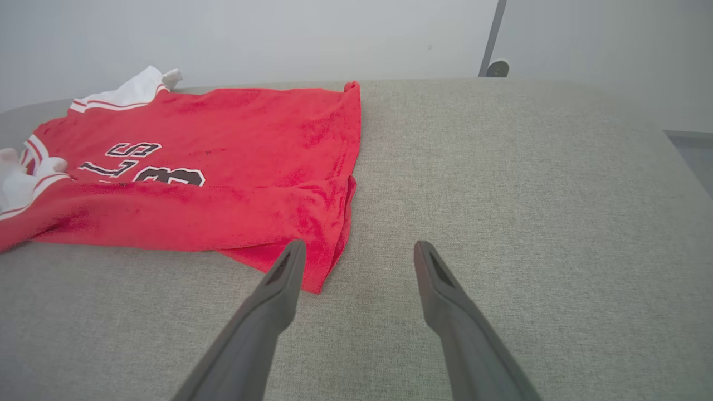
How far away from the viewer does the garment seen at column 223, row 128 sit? 12.3 inches
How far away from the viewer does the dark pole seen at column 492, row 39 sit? 20.5 inches
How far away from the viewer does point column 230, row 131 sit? 12.2 inches
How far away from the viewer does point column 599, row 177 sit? 9.8 inches
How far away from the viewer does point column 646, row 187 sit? 9.5 inches
